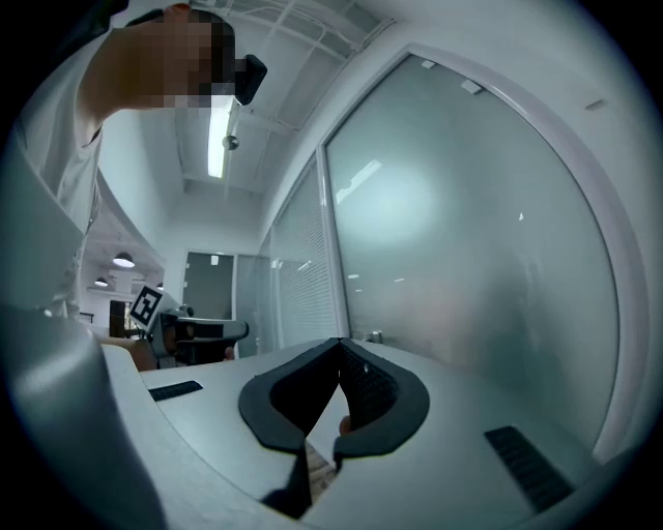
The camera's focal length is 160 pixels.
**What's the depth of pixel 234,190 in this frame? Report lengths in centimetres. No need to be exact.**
273 centimetres.

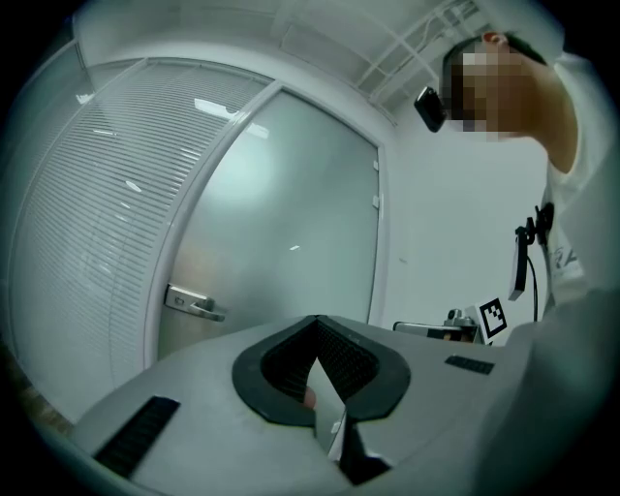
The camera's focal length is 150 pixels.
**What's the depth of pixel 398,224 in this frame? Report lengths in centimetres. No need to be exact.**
85 centimetres.

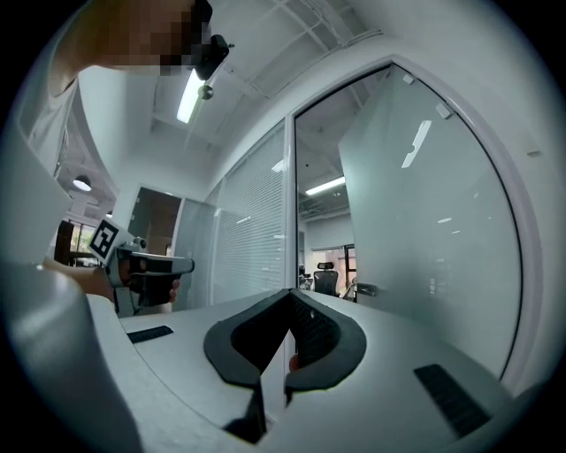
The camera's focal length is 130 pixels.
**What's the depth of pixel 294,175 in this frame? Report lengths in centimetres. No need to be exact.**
74 centimetres.

